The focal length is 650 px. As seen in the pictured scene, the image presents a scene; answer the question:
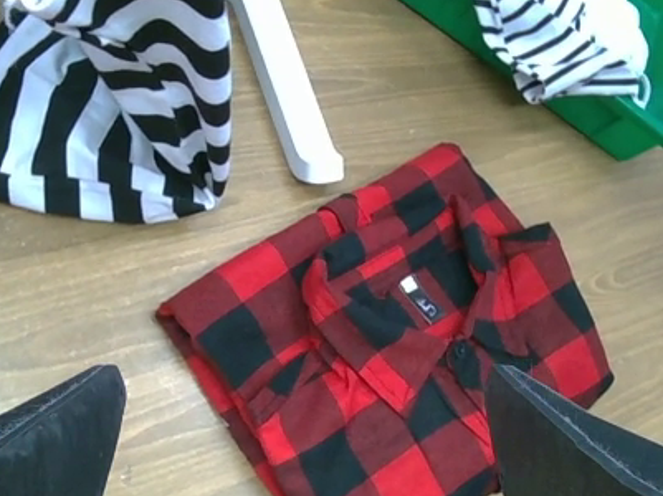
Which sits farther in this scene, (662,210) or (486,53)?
(662,210)

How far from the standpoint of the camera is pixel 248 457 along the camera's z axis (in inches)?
14.93

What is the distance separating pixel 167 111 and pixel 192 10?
0.334ft

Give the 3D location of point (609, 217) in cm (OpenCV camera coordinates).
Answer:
(25.0, -2.7, 58.6)

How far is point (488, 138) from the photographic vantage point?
1.829 ft

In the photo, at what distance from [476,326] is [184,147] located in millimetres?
226

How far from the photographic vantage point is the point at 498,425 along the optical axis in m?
0.137

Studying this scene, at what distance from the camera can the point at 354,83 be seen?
518mm

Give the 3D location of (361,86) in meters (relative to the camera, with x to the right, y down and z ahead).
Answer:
(0.023, -0.126, 0.520)

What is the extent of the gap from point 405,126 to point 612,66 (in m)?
0.171

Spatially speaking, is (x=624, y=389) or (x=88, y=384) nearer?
(x=88, y=384)

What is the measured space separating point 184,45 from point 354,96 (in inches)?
9.90

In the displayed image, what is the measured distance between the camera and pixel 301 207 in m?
0.460

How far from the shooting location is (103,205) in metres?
0.387

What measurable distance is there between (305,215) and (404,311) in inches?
3.63

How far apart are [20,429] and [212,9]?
187 mm

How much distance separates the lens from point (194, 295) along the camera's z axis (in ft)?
1.262

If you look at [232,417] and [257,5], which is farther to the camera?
[257,5]

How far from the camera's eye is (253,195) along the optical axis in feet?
1.470

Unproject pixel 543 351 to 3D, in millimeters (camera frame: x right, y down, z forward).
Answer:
(151, 74, 457)

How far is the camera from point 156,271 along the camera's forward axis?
1.318ft

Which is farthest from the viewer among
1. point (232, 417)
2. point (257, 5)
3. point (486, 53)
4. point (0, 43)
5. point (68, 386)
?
point (486, 53)

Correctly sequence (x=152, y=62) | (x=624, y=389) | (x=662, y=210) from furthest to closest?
(x=662, y=210)
(x=624, y=389)
(x=152, y=62)
